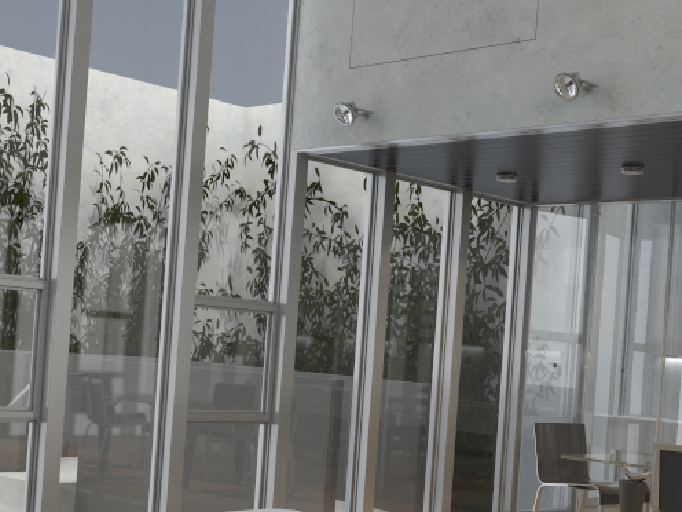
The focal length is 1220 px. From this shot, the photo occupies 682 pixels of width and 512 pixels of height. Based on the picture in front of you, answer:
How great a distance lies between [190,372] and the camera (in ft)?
26.4

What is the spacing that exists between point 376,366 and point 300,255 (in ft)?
3.73

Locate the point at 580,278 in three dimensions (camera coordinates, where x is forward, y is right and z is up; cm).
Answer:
(1006, 199, -19)

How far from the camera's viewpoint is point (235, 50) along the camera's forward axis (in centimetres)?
837

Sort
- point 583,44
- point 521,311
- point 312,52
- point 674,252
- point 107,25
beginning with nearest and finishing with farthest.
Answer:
point 583,44
point 107,25
point 312,52
point 674,252
point 521,311

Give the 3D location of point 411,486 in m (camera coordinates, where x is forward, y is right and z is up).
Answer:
(9.59, 0.56, -1.83)

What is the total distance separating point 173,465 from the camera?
7.81 meters

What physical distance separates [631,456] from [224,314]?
9.63 ft

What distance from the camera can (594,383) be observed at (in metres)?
9.84

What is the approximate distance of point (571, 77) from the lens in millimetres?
6710

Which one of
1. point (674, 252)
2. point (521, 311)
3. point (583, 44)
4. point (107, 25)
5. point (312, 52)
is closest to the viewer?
point (583, 44)

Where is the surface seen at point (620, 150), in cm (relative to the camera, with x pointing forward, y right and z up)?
(769, 176, 66)

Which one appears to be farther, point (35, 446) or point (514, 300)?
point (514, 300)

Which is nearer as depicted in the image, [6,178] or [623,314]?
[6,178]

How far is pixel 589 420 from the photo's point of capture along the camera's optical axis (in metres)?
9.84

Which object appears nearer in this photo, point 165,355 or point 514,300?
point 165,355

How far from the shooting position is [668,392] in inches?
370

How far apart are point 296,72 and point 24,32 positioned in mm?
2104

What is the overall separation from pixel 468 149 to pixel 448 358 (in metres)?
2.31

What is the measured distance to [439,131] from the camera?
7675mm

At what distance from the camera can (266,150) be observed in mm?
8548

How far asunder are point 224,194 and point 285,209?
524 millimetres

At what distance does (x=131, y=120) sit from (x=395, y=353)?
291 centimetres
